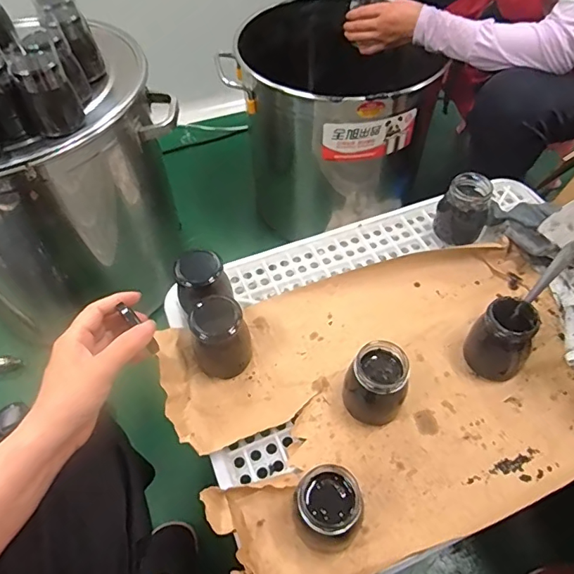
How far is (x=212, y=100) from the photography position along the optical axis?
1.404m

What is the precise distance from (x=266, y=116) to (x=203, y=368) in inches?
28.98

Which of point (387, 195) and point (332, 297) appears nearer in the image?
point (332, 297)

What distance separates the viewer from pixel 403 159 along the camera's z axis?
1.028m

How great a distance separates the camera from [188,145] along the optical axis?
1364 mm

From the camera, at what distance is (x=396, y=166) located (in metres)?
1.039

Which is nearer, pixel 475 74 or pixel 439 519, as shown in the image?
pixel 439 519

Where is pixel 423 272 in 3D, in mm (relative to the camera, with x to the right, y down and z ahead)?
(188, -20, 653)

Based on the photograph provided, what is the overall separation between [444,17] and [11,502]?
906 mm

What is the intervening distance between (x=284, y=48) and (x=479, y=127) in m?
0.540

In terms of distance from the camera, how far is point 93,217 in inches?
38.35

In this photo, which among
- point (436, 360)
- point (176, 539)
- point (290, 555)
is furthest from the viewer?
point (176, 539)

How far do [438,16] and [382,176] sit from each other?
1.089ft

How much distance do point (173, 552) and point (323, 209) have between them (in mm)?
761

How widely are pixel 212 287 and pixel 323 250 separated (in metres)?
0.215

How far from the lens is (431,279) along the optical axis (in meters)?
0.649

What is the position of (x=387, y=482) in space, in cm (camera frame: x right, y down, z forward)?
(10.6, 20.5, 49.7)

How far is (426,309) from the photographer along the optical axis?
61.9 centimetres

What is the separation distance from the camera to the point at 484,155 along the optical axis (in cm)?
90.4

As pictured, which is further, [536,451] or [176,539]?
[176,539]

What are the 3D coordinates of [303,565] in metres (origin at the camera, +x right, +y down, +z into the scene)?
(0.016, 0.264, 0.450)

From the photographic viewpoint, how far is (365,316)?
0.610m

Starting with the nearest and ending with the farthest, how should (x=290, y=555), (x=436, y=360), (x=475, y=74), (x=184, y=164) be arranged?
(x=290, y=555) < (x=436, y=360) < (x=475, y=74) < (x=184, y=164)
